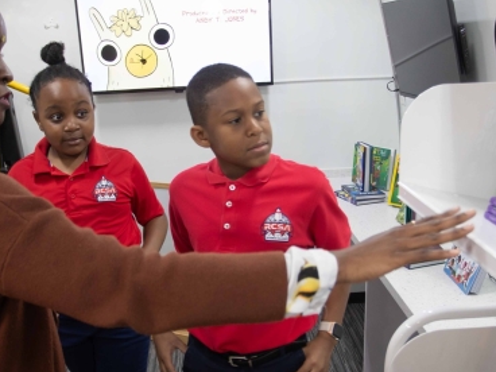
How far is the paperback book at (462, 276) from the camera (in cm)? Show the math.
Endpoints: (448, 259), (479, 292)
True span ≈ 17.0 cm
Span in the image = √((479 − 448)² + (292 − 259)²) = 45 px
Focal length ≈ 500 px
Depth = focal length × true span / span in the image = 500 × 17.0 / 45 = 188.9 cm
